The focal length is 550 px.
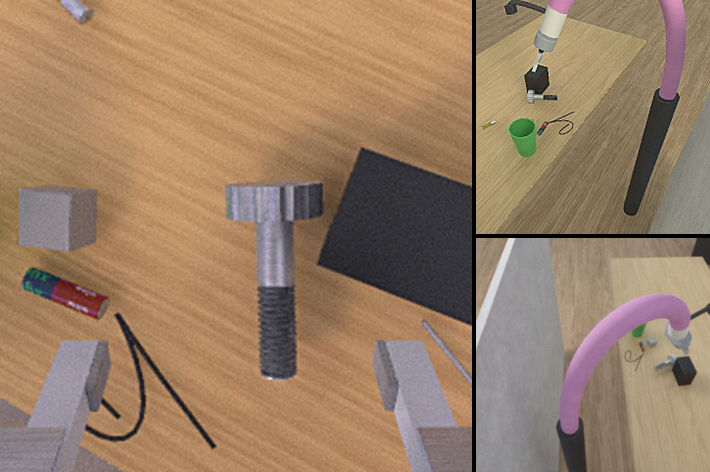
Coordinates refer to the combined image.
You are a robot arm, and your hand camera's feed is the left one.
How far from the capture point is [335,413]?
1.001 feet

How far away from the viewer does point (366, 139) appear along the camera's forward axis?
278 millimetres

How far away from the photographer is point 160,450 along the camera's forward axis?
33.3 cm

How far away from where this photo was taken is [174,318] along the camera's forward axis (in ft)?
1.040

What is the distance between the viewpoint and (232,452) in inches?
12.70

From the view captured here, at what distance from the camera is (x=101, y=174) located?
12.29 inches

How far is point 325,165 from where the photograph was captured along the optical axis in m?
0.285
